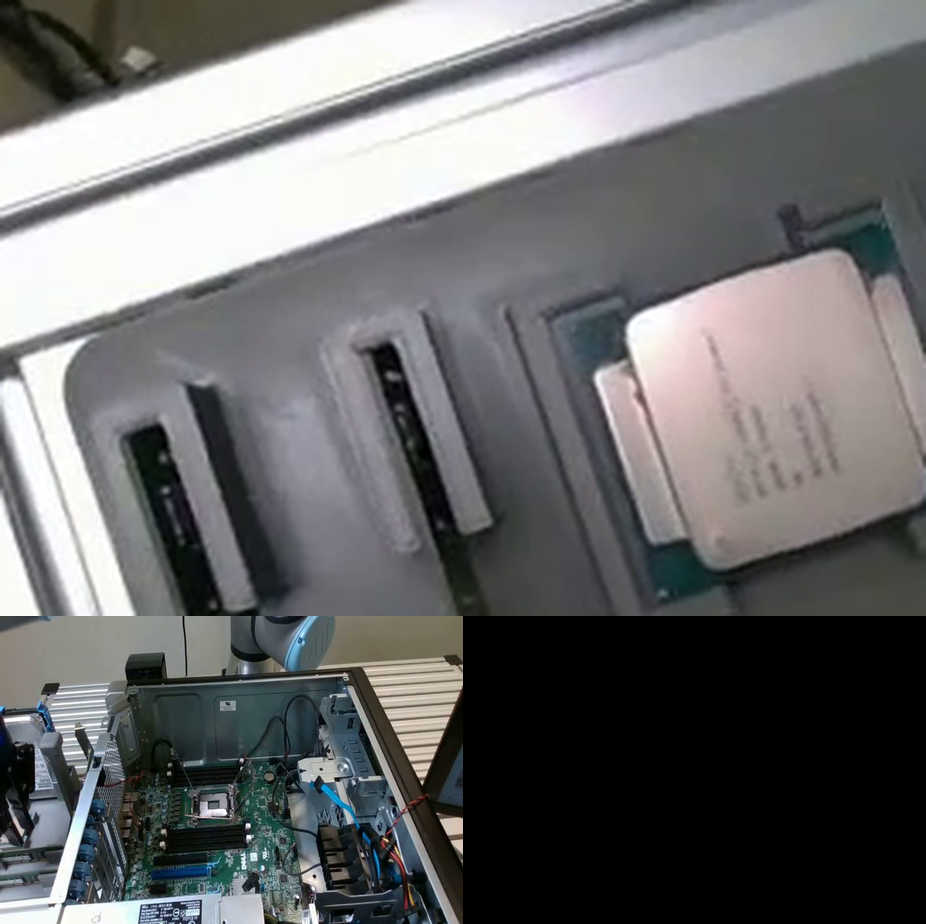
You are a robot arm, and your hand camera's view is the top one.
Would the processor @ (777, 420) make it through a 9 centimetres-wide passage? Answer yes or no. Yes
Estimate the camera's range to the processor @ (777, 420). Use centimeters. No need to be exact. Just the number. 20
